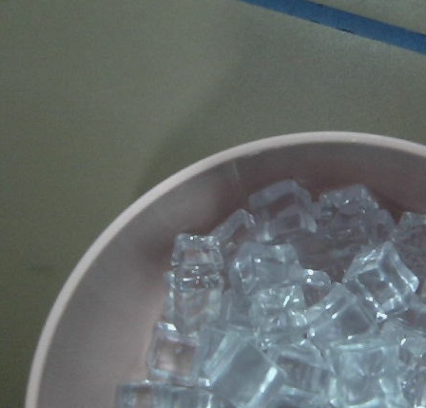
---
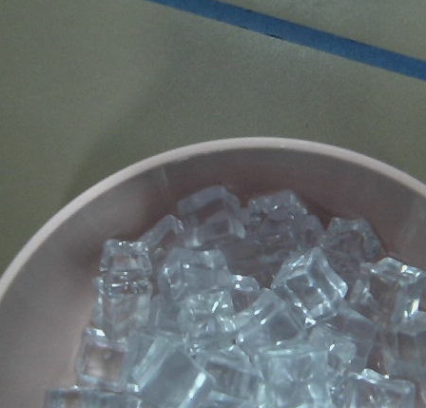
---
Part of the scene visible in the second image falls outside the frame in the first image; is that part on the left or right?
right
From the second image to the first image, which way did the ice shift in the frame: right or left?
right
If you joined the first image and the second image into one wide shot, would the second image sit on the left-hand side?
no
